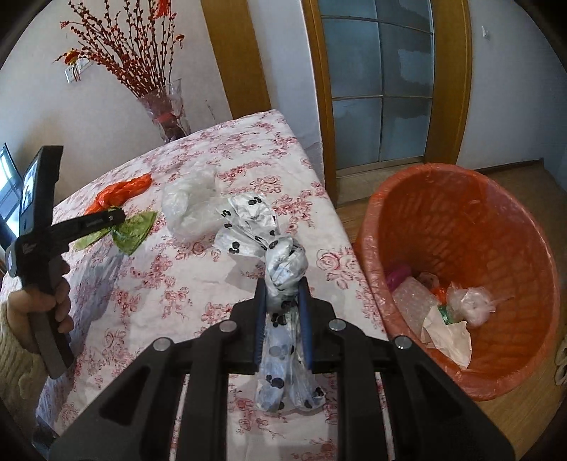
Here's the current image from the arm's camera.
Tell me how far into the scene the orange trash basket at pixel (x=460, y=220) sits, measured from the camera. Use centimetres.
About 25.5 cm.
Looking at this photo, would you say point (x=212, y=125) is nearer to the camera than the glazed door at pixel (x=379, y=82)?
Yes
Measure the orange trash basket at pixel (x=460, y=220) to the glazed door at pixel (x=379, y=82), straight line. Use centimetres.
About 118.1 cm.
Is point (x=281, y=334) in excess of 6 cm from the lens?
Yes
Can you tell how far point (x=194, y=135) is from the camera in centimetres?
42.2 cm, roughly.
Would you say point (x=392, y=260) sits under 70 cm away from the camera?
Yes
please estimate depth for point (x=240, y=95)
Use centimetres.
72.0 cm or so.
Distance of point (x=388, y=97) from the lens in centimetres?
The depth is 105.9 cm.
